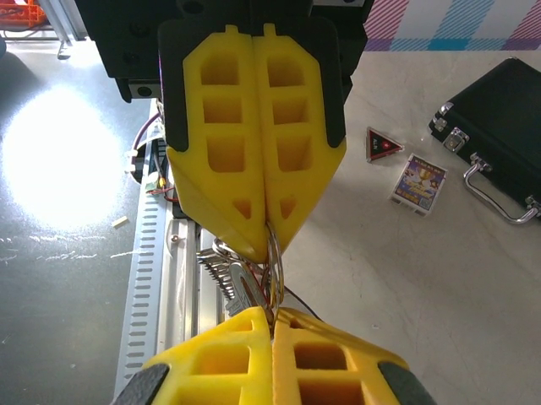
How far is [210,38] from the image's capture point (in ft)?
0.303

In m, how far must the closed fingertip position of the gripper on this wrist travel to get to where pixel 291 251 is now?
0.355

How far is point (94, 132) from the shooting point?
20.61 inches

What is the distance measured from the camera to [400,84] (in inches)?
24.11

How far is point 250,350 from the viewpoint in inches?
2.73

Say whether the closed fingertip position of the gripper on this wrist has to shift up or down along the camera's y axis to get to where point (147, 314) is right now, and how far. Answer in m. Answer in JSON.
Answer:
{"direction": "down", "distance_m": 0.098}

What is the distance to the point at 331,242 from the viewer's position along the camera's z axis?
453 millimetres

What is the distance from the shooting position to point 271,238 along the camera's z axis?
0.090m

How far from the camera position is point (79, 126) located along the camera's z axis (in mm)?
529

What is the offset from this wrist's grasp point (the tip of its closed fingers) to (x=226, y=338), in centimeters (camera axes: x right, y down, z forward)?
(-1.0, -0.5, -1.9)

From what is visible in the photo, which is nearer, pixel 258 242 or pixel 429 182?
pixel 258 242

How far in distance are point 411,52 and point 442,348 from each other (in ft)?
1.808

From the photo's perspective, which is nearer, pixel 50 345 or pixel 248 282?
pixel 248 282

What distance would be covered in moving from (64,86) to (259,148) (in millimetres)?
618

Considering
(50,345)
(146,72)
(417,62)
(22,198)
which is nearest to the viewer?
(146,72)

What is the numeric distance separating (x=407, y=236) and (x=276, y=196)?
423 mm

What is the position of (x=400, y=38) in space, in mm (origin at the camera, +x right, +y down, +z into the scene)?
(284, -352, 700)

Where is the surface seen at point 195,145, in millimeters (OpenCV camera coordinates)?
(-19, -15, 87)

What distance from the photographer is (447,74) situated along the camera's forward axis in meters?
0.632

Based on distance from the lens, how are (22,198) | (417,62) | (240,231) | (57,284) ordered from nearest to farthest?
(240,231) → (57,284) → (22,198) → (417,62)

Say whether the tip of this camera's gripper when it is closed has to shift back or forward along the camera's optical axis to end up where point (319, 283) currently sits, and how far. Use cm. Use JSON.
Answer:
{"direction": "forward", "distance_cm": 33.2}

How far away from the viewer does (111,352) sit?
0.376 metres

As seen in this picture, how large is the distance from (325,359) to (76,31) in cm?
76.0

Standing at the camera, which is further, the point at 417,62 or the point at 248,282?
the point at 417,62

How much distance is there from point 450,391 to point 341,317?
0.461 ft

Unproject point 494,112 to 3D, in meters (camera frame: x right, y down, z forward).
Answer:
(0.346, -0.138, 0.498)

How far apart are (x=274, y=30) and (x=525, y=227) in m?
0.542
